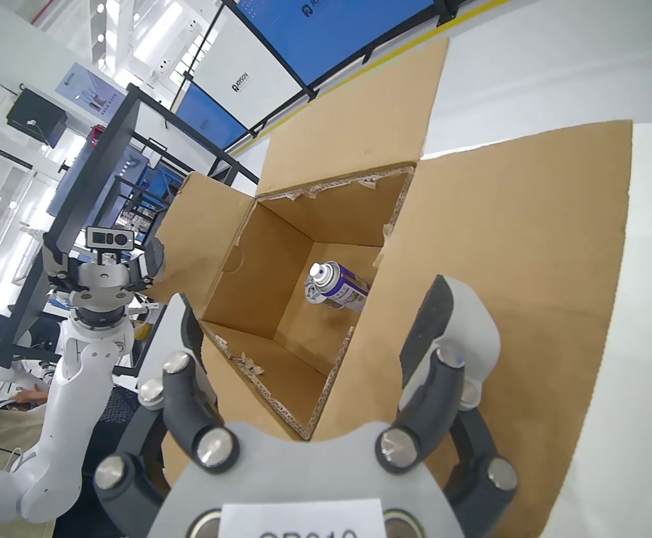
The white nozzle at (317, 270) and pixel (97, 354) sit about 37 centimeters from each other.
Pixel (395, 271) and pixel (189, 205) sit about 39 centimeters from each other.
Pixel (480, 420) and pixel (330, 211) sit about 30 centimeters from each other.
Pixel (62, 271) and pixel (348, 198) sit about 35 centimeters from each other.
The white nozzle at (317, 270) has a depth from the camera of 30 centimeters.
